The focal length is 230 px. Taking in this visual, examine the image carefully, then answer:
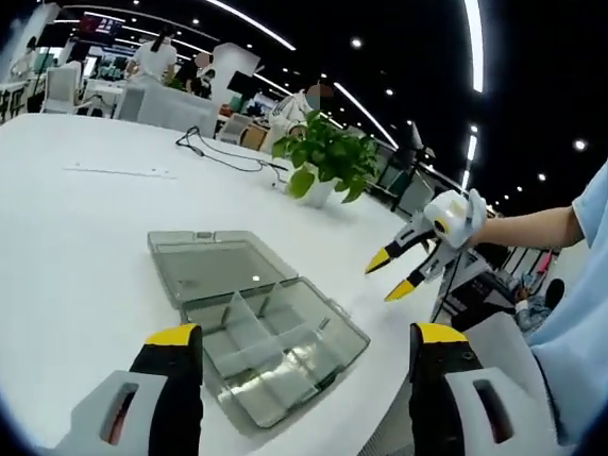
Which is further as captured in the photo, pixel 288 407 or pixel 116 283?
pixel 116 283

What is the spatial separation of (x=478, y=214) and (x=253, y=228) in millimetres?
378

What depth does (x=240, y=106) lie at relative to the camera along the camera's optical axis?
131.73 inches

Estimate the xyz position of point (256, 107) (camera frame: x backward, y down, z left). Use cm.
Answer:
(-471.8, -285.5, 112.3)

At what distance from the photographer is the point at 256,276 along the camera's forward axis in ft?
0.85

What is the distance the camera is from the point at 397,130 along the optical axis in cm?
508.9

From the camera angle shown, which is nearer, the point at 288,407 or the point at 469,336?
the point at 288,407

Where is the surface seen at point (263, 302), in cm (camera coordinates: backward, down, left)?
(-23.5, 8.2, 4.5)

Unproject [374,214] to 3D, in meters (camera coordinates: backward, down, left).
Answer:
(-1.279, -0.082, -0.417)

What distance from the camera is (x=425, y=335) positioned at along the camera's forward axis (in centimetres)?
9.0

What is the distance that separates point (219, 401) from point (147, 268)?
0.17 meters

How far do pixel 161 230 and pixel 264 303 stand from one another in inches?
7.29

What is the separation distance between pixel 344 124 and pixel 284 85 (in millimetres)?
1930

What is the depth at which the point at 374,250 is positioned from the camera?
659 millimetres

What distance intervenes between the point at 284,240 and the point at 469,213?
32.9 centimetres

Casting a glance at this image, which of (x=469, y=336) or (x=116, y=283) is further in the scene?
(x=469, y=336)

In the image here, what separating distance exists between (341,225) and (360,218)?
0.28m

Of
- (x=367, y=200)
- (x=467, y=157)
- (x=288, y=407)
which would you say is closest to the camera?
(x=288, y=407)

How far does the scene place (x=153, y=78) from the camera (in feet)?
4.53

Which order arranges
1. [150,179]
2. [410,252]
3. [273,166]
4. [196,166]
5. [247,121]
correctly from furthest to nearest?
1. [247,121]
2. [273,166]
3. [410,252]
4. [196,166]
5. [150,179]

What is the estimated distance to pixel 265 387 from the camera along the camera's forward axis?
162 mm

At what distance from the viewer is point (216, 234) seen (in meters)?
0.29

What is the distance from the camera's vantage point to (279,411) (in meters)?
0.14
